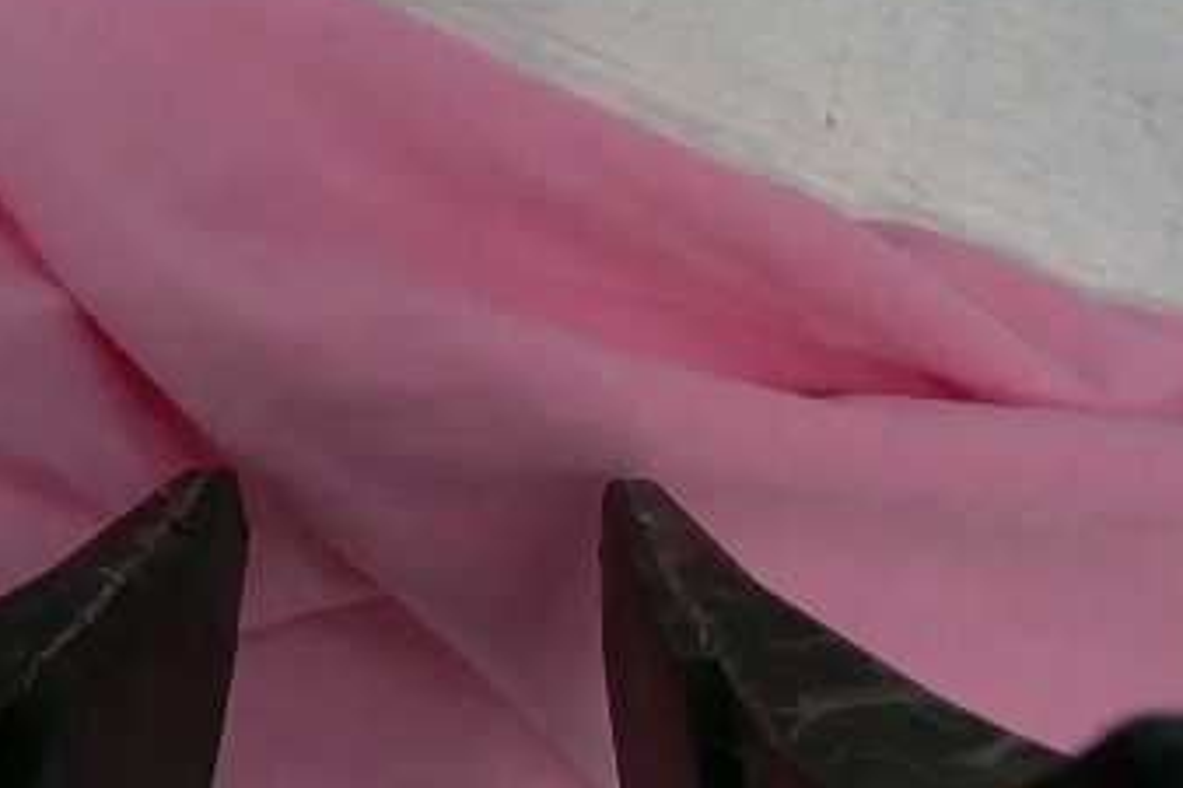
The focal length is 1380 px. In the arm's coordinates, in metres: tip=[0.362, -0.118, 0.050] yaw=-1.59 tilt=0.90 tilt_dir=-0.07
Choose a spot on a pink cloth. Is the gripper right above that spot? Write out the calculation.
Pink cloth: at (166, 204)
Where the gripper would land: (411, 494)
Offset right in the image ≈ -0.030 m
Offset up in the image ≈ 0.035 m
Image right, in the arm's axes = (cos(yaw), sin(yaw)) = (cos(-1.59), sin(-1.59)) = (-0.019, -1.000)
Image up, in the arm's axes = (-sin(yaw), cos(yaw)) = (1.000, -0.019)
Move = offset right × image right + offset up × image up = -0.030 × (-0.019, -1.000) + 0.035 × (1.000, -0.019) = (0.036, 0.029) m
New position = tip + move = (0.362, -0.118) + (0.036, 0.029) = (0.398, -0.089) m
Length of the move = √(0.036² + 0.029²) = 0.046 m
Lined up (within 0.02 m)? 0.046 ≥ 0.02, so no
